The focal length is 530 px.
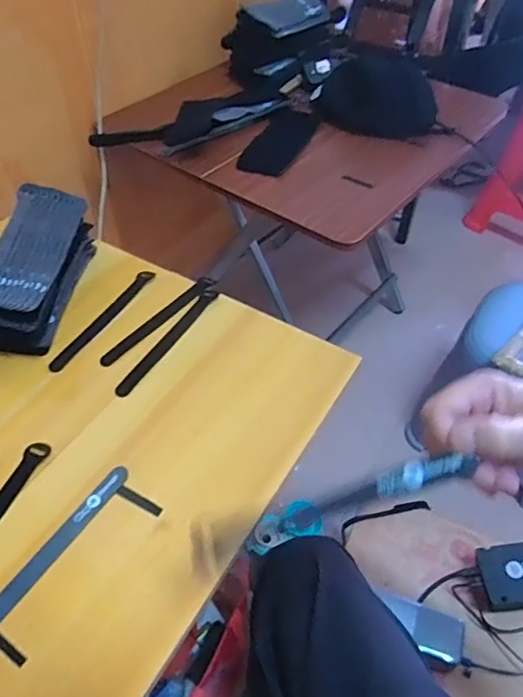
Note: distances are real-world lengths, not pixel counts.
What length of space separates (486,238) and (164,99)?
1018 millimetres

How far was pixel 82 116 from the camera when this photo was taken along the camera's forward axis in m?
0.915

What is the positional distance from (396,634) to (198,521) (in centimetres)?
31.1

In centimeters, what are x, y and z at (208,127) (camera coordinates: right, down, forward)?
(-8.6, -36.1, 85.7)

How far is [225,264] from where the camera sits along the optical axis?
3.440 feet

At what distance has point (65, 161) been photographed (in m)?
0.930

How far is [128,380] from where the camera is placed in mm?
610

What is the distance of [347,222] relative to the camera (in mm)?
760

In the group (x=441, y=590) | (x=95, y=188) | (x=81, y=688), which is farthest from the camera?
(x=95, y=188)

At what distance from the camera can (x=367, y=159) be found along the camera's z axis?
87.7 centimetres

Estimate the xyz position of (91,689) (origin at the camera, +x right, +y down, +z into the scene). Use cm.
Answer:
(-13.4, 26.9, 41.5)

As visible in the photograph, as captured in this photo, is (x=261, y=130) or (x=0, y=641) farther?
(x=261, y=130)

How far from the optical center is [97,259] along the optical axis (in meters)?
0.766

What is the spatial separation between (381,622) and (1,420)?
45.8 cm

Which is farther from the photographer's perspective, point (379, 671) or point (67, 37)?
point (67, 37)

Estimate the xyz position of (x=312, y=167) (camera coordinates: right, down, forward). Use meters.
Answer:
(0.084, -0.298, 0.866)

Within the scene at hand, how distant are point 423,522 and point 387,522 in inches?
2.45

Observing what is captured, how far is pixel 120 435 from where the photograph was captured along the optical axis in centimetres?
56.1

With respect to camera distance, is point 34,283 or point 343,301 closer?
point 34,283

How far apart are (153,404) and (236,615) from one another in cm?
33.1

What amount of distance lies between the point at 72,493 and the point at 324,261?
109.4cm

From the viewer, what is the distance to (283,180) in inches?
33.21

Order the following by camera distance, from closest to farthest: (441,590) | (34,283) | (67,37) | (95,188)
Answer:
(34,283), (441,590), (67,37), (95,188)
